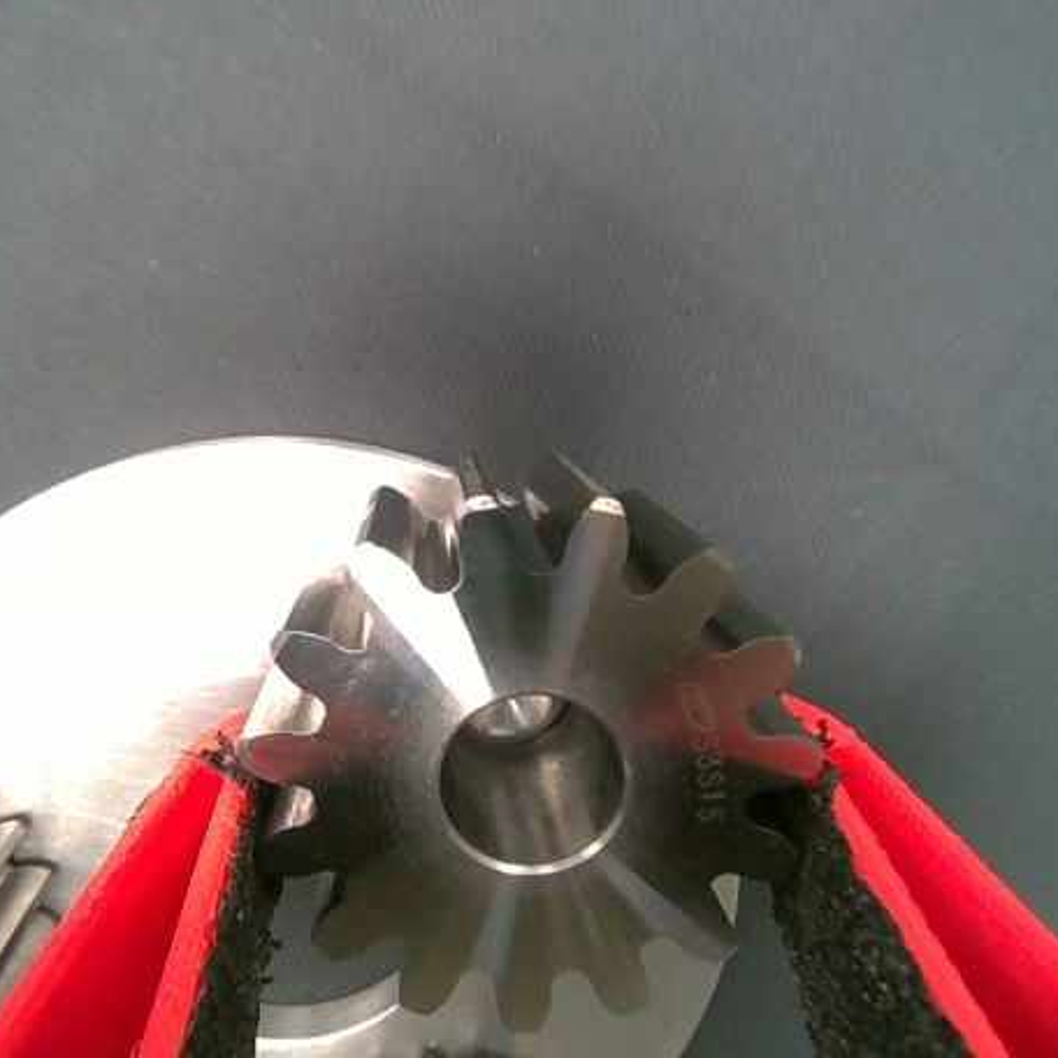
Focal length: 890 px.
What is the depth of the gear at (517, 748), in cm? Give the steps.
True size ~ 4.4 cm
Opposite edges: (301, 595), (710, 885)
Apparent size = sqrt((710 - 301)**2 + (885 - 595)**2) = 501 px
Distance from the camera = focal length * true size / apparent size = 890 * 4.4 / 501 = 7.8 cm
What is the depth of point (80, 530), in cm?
11.8
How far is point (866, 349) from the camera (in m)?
0.12
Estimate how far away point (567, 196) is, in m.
0.12
